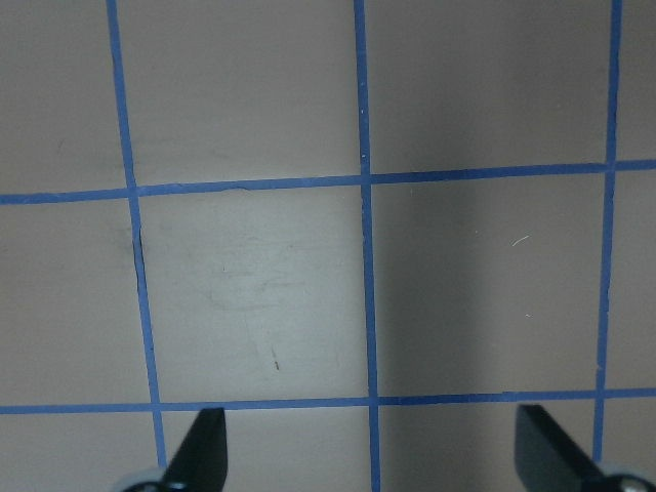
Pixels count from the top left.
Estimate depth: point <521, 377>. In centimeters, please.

Around 50.3cm.

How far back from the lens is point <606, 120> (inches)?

It's 18.1in away.

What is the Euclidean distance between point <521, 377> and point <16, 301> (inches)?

About 21.6in.

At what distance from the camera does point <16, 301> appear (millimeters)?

512mm from the camera.

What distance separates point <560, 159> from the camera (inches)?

About 18.4in from the camera.

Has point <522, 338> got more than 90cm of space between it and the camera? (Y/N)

N

